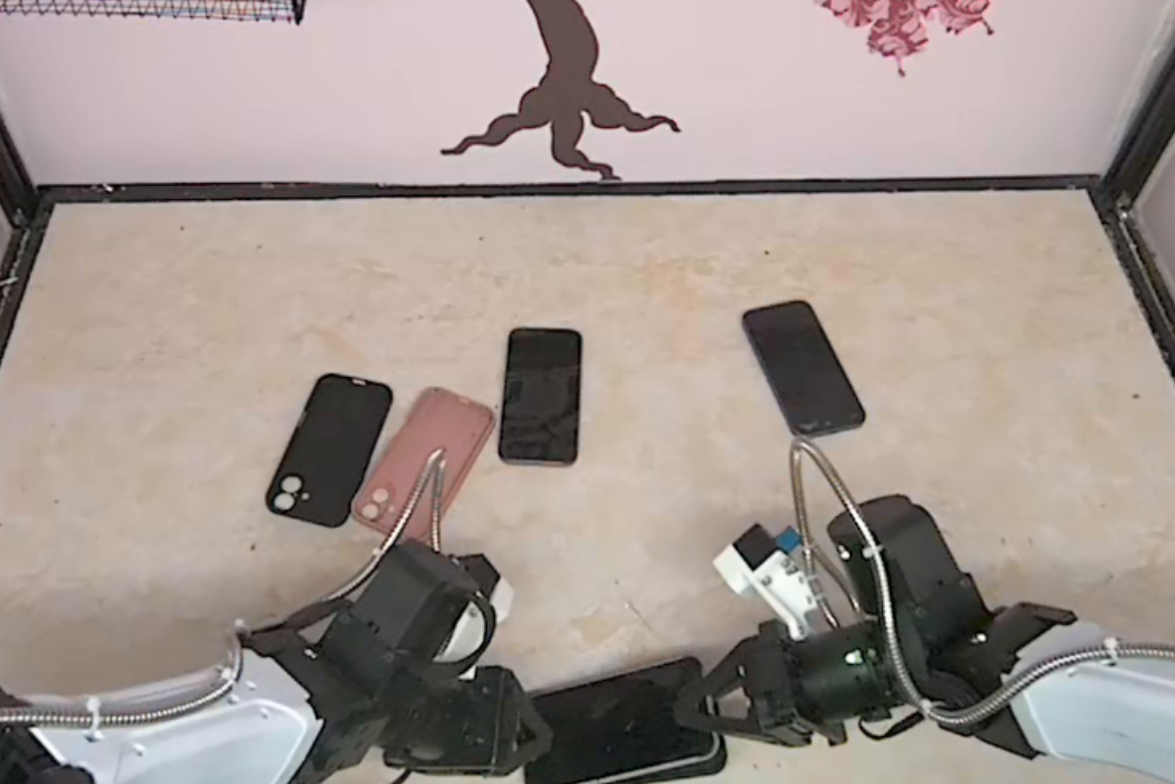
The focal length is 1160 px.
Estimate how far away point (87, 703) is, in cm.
49.9
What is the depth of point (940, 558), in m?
0.717
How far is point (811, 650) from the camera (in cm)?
77.2
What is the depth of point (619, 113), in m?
1.225
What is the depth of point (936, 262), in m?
1.182
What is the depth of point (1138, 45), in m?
1.177
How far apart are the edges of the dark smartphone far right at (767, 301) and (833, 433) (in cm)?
14.5
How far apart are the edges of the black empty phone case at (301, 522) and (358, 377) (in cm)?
14.6
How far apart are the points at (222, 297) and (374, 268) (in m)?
0.152
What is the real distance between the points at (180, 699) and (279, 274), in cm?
65.3
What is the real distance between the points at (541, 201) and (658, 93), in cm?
16.6
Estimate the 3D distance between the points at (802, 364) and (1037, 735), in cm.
49.2
